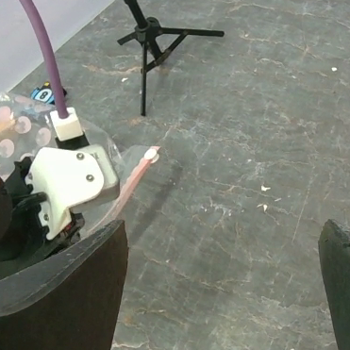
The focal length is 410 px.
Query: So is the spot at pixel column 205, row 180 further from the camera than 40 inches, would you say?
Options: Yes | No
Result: No
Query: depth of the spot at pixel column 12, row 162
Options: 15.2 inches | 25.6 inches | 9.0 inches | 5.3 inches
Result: 25.6 inches
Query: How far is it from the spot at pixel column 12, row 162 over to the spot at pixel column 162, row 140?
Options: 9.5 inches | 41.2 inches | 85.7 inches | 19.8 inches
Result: 9.5 inches
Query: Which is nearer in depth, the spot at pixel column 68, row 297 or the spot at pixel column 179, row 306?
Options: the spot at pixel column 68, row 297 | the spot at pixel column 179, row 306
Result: the spot at pixel column 68, row 297
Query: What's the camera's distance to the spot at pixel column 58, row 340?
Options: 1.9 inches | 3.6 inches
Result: 3.6 inches
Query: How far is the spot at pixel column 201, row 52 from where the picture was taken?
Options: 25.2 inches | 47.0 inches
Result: 25.2 inches
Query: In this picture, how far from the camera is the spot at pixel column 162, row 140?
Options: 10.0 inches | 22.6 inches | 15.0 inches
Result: 22.6 inches
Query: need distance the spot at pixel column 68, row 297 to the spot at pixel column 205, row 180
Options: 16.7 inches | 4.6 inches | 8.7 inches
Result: 16.7 inches
